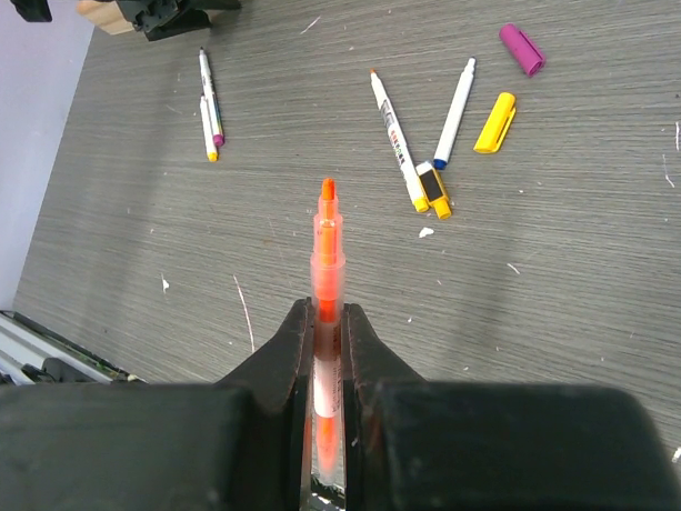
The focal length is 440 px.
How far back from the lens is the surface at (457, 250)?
~29.8 centimetres
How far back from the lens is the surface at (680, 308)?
~23.0 centimetres
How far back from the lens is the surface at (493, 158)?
~29.7 centimetres
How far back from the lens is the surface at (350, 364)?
~9.1 centimetres
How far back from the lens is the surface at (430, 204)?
~30.6 centimetres
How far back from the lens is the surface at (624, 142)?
~25.8 centimetres
